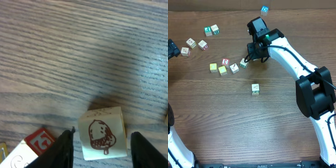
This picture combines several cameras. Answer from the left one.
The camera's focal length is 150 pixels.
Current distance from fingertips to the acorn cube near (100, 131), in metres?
0.008 metres
